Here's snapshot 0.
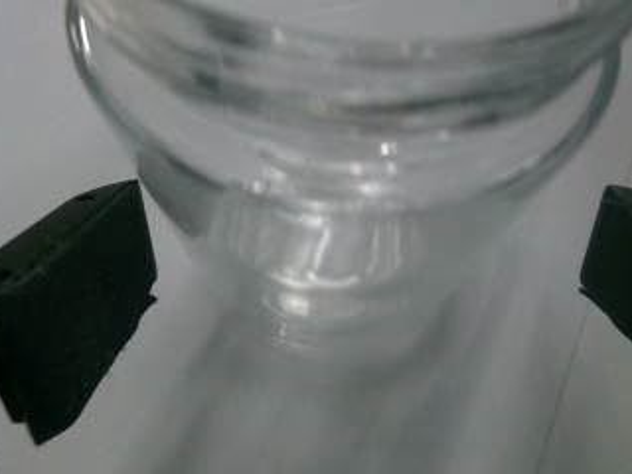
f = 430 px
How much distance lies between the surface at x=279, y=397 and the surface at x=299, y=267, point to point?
3.8 cm

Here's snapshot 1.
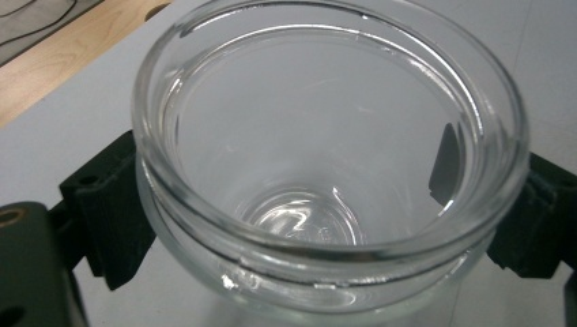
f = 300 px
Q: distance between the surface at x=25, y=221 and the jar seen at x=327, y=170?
13.0 cm

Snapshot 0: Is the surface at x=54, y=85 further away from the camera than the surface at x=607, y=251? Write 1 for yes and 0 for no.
1

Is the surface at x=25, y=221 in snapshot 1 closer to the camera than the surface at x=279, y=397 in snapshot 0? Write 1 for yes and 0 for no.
1

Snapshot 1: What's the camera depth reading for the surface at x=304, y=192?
16.1 cm

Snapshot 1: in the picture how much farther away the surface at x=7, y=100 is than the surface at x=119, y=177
17.0 cm

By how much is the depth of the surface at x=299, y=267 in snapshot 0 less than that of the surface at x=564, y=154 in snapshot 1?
5.3 cm

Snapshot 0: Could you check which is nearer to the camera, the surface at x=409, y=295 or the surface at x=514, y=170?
the surface at x=409, y=295

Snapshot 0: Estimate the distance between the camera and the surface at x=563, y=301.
13.7 cm

